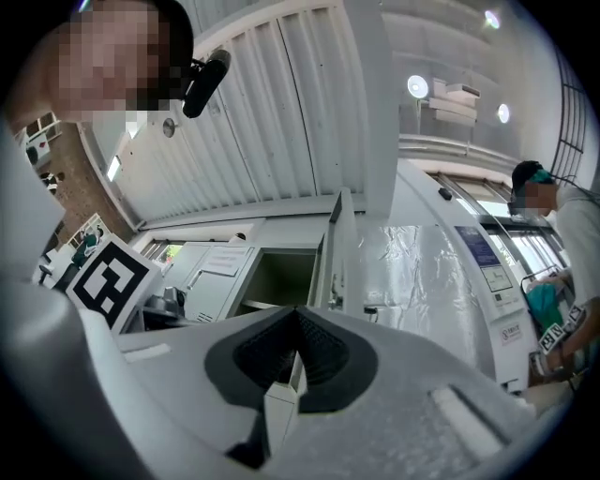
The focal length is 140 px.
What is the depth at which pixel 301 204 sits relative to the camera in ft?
4.822

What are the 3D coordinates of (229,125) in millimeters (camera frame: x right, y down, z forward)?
(-694, -1131, 1137)

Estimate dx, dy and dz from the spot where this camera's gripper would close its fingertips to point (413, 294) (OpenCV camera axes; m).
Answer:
(0.332, 0.110, 0.209)

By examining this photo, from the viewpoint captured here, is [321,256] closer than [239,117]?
Yes

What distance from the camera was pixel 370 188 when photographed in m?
1.085

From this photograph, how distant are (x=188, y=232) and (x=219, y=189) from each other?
1.075 m

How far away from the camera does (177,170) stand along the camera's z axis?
5.274ft

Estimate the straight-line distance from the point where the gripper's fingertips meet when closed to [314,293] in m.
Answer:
0.303

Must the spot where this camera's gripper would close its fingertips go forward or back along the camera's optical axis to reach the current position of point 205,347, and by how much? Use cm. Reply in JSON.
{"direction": "back", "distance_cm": 6.0}

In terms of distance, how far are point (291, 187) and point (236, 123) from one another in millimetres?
877

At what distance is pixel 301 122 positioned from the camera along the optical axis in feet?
3.438

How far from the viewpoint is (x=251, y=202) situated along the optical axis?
1.772m

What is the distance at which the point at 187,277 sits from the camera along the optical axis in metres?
0.540

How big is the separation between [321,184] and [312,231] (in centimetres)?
52.0

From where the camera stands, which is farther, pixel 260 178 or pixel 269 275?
pixel 260 178

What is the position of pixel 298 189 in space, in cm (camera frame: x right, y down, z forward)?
(1.0, -51.8, 152.5)

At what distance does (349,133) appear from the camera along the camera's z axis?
102.8 centimetres

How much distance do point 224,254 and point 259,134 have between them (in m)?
1.217

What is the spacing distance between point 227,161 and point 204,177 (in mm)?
488

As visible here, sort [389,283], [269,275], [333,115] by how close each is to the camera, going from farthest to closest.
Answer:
[333,115] > [269,275] > [389,283]

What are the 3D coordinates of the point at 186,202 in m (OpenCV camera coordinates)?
(-1.913, -0.593, 2.031)

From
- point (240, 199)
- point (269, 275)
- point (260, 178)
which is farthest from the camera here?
point (240, 199)

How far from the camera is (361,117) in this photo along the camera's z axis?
0.893 m

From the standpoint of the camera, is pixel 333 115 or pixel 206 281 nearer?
pixel 206 281

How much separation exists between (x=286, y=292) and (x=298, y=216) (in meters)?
0.972

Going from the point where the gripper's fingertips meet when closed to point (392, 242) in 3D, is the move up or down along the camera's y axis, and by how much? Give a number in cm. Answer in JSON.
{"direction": "up", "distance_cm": 3.2}

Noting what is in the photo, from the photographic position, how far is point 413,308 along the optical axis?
0.950 feet
